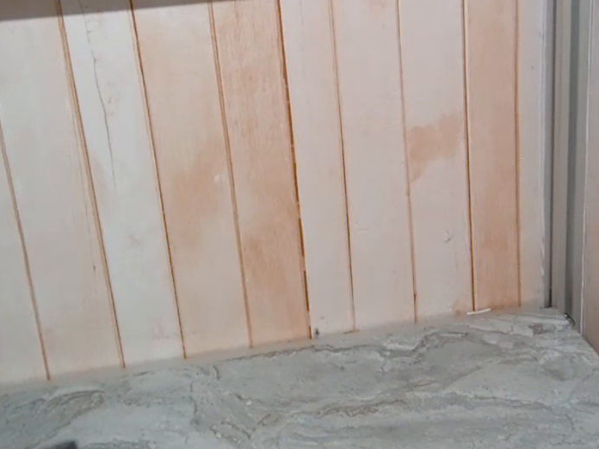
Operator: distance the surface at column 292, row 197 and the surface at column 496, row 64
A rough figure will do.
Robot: Just about 25 cm.
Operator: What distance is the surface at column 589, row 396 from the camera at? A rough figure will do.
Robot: 49 cm or so.
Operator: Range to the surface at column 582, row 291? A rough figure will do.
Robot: Maybe 62 cm.
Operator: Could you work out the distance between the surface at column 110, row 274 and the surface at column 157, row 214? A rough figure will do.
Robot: Estimated: 8 cm.
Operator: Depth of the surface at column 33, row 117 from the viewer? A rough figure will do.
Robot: Estimated at 57 cm.
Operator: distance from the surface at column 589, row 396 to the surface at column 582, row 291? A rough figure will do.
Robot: It comes to 15 cm.
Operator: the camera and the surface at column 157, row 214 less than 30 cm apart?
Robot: Nope.
